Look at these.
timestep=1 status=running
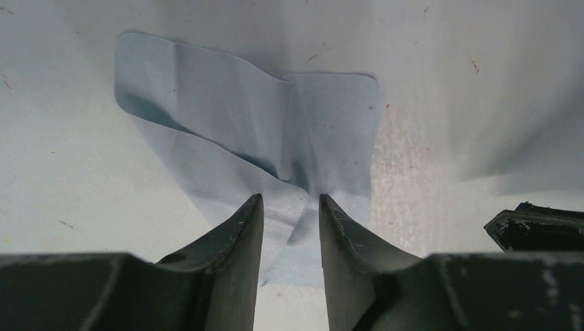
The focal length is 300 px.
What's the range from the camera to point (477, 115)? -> About 14 cm.
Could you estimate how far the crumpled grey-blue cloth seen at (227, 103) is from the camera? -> About 14 cm.
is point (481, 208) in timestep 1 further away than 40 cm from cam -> No.
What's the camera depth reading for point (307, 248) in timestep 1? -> About 18 cm.
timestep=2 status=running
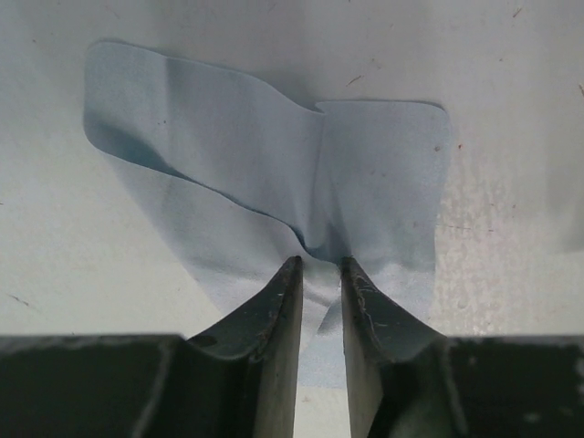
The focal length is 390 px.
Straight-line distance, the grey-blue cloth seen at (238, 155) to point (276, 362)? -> About 8 cm.
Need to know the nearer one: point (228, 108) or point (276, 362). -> Point (276, 362).
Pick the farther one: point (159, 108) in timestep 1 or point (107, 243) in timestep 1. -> Point (107, 243) in timestep 1.
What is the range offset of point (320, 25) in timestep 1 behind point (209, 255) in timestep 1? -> About 4 cm.
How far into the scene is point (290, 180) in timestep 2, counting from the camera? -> About 14 cm.
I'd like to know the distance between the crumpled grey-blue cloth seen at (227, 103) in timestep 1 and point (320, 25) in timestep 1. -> About 5 cm.
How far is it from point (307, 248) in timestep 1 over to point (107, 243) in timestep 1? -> About 12 cm.
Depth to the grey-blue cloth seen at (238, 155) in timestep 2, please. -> About 13 cm.
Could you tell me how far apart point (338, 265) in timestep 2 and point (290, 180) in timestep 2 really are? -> About 4 cm.
